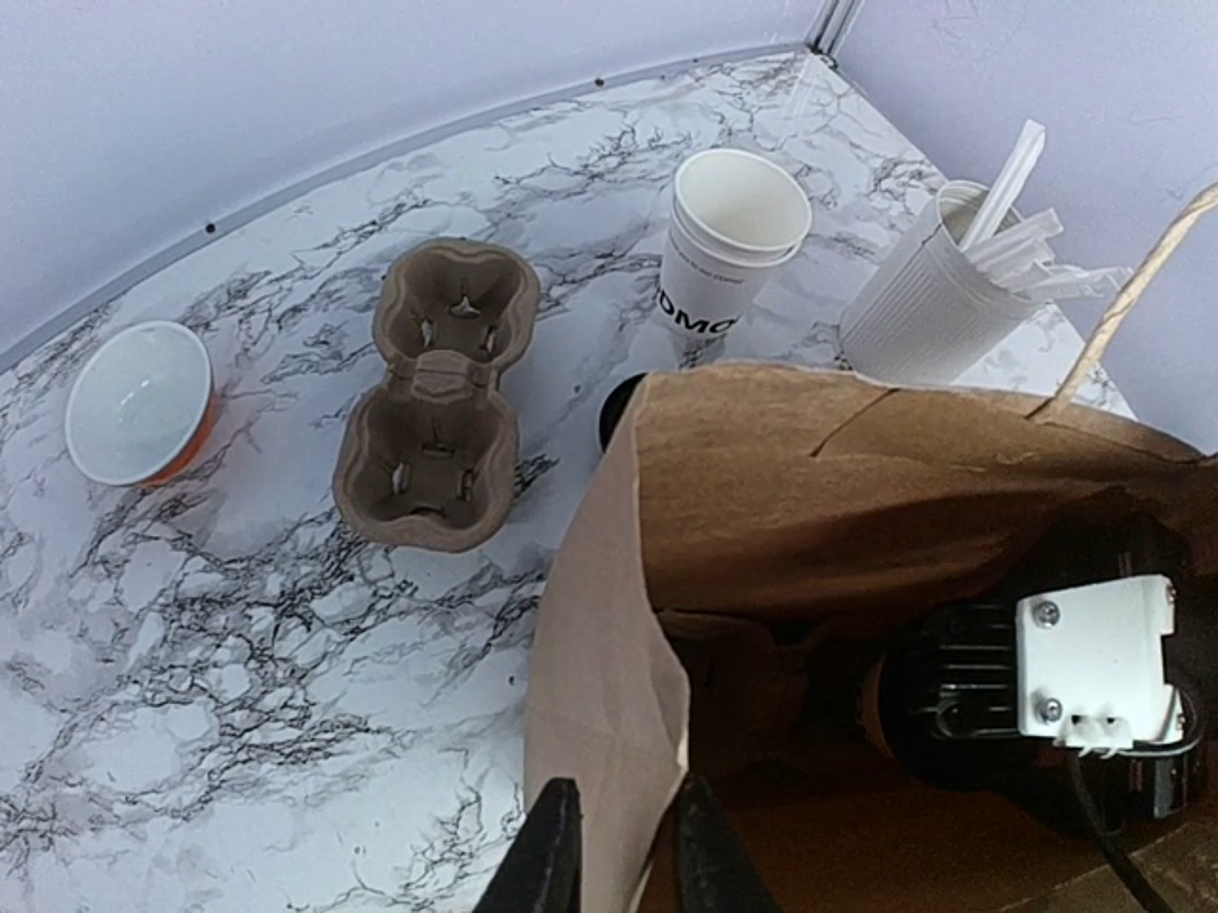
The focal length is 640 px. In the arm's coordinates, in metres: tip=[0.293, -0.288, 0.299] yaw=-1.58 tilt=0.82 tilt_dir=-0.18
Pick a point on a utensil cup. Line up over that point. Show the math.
Utensil cup: pixel (942, 286)
Going straight down, the gripper lands at: (626, 803)
Error right in the picture: about 0.241 m
Error up in the picture: about 0.260 m
Picture right, in the arm's axes = (cos(yaw), sin(yaw)) = (cos(-1.58), sin(-1.58)) = (-0.009, -1.000)
Picture up, in the arm's axes = (-sin(yaw), cos(yaw)) = (1.000, -0.009)
Move = error right * picture right + error up * picture up = 0.241 * (-0.009, -1.000) + 0.260 * (1.000, -0.009) = (0.258, -0.243) m
New position = tip + move = (0.293, -0.288) + (0.258, -0.243) = (0.551, -0.531) m
Length of the move = sqrt(0.258^2 + (-0.243)^2) = 0.354 m
Lined up to begin with (within 0.02 m)? 0.354 >= 0.02, so no
